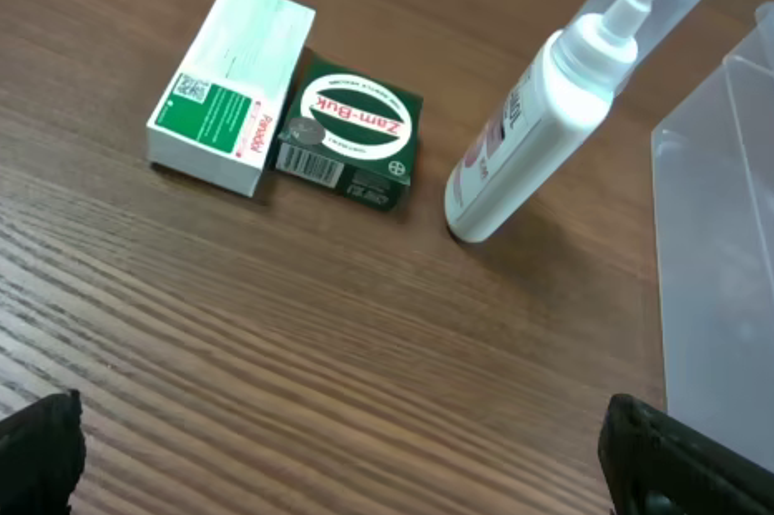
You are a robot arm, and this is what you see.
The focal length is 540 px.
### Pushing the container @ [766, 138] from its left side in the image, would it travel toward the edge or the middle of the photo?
The edge

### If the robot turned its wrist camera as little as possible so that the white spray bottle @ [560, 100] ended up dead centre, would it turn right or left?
Right

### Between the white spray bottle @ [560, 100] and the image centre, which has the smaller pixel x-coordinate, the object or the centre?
The centre

